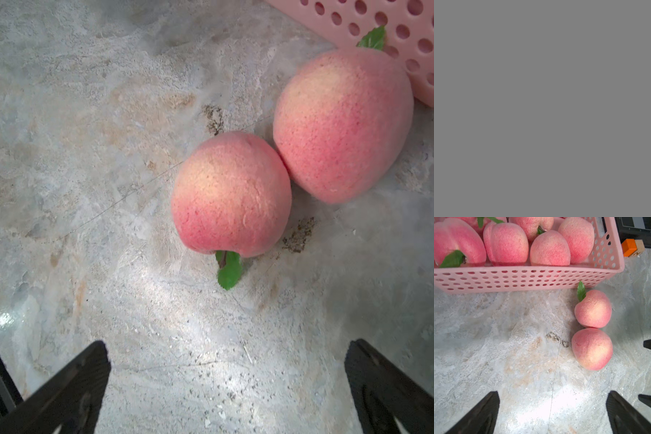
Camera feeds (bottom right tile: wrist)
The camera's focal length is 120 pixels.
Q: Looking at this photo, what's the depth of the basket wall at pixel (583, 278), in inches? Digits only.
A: 9.5
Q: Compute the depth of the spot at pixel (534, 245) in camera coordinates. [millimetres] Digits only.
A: 213
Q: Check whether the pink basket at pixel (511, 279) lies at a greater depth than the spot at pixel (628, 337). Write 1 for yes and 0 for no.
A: 0
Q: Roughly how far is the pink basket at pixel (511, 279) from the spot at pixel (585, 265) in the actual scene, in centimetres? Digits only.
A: 20.1
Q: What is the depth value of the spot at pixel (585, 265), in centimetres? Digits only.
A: 30.0
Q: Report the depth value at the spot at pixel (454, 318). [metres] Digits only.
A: 0.228
